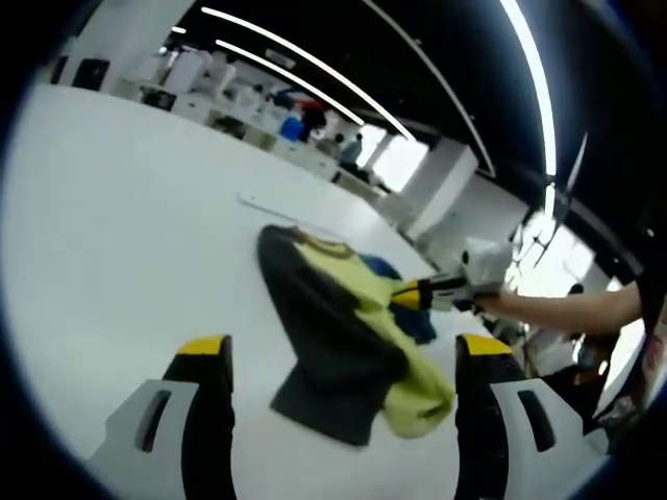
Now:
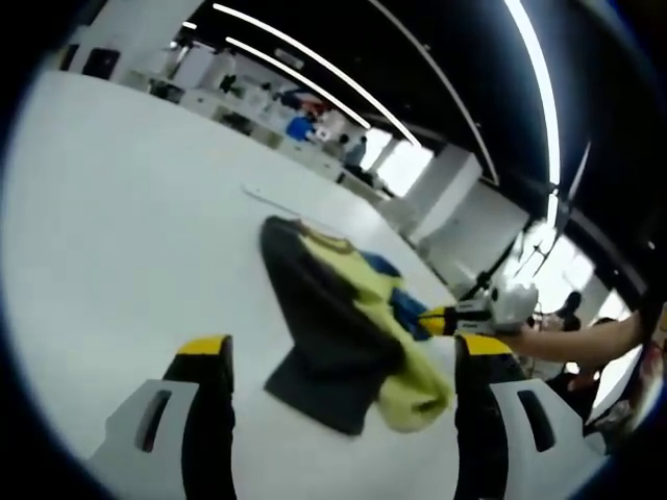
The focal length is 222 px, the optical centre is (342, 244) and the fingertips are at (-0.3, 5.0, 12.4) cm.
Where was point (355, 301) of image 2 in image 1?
[356, 311]
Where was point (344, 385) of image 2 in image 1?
[349, 397]
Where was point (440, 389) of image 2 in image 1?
[444, 393]
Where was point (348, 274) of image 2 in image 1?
[348, 283]
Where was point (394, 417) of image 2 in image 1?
[399, 424]
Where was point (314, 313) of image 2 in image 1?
[315, 325]
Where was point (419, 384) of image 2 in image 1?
[422, 390]
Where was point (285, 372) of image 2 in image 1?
[290, 390]
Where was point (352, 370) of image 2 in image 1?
[356, 381]
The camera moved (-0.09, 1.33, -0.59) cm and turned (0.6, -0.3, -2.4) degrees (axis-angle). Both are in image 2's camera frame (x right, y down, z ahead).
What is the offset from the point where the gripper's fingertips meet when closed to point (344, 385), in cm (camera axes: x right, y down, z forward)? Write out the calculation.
Match in image 1: (349, 397)
Lens distortion: too large to triangulate
Depth ≈ 17.1 cm
Right of the camera ≈ 0.2 cm
Down from the camera ≈ 12.8 cm
Offset = (right, down, depth) − fingertips = (0.2, 12.8, 17.1) − (-0.3, 5.0, 12.4) = (0.5, 7.8, 4.7) cm
Between the fingers? no
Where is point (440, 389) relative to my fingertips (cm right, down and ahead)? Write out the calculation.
Match in image 1: (444, 393)
Lens distortion: too large to triangulate
Depth ≈ 18.4 cm
Right of the camera ≈ 10.6 cm
Down from the camera ≈ 15.6 cm
Offset = (right, down, depth) − fingertips = (10.6, 15.6, 18.4) − (-0.3, 5.0, 12.4) = (10.9, 10.6, 6.0) cm
Between the fingers? no
